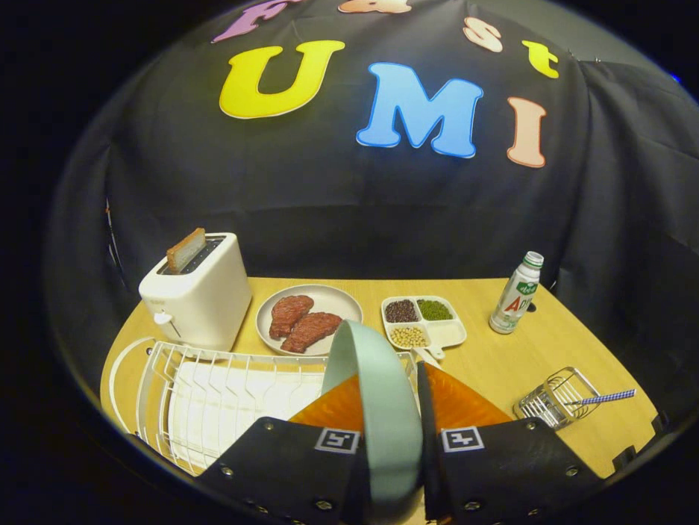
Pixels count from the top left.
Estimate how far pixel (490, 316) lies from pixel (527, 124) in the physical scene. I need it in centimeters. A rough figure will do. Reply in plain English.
The distance of pixel (527, 124) from pixel (490, 316) is about 74 centimeters.

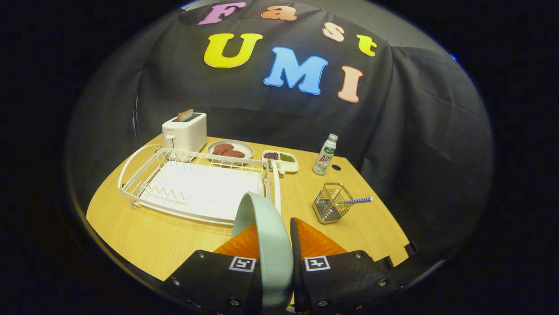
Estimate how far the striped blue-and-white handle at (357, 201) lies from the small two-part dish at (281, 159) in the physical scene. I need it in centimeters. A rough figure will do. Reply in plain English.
The distance of the small two-part dish at (281, 159) from the striped blue-and-white handle at (357, 201) is about 41 centimeters.

